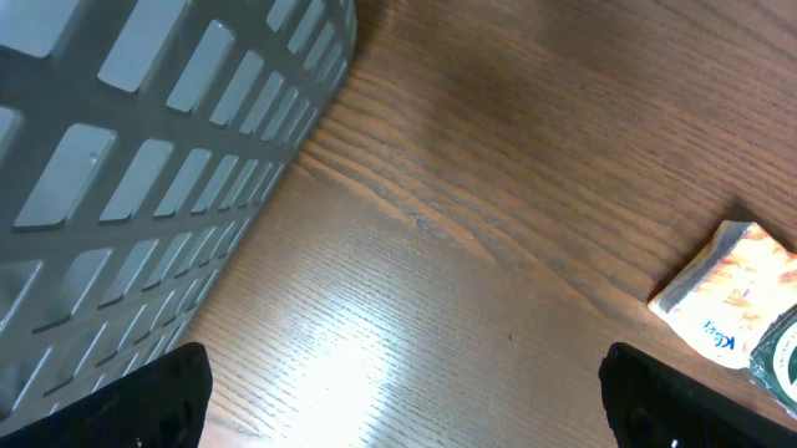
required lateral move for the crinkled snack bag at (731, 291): right
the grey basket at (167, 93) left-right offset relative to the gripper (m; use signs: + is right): -0.065
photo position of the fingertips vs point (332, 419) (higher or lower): higher
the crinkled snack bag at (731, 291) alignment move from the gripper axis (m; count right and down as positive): (0.193, 0.065)
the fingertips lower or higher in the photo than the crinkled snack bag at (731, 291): lower
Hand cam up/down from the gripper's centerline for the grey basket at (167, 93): up
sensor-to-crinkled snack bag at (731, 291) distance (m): 0.233
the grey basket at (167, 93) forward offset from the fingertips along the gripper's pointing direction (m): 0.046
